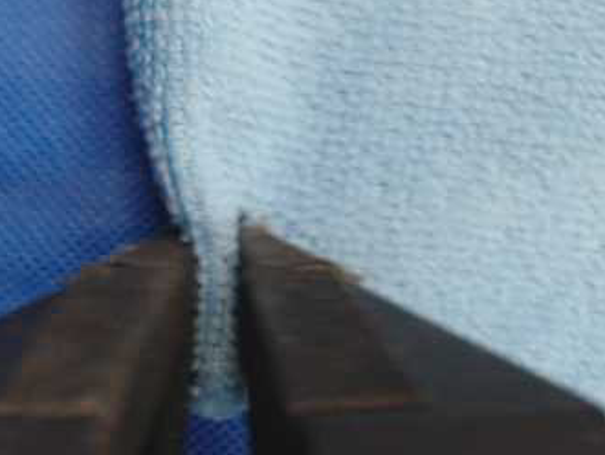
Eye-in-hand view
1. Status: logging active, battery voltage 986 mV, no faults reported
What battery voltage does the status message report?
The status message reports a battery voltage of 986 mV.
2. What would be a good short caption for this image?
Gripper at the edge of a pale cloth
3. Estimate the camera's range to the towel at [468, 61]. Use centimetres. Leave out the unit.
14.9
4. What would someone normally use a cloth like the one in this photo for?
Wiping or drying things
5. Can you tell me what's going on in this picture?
Two dark gripper fingers are at the edge of a pale blue cloth that lies on a darker blue textured surface.
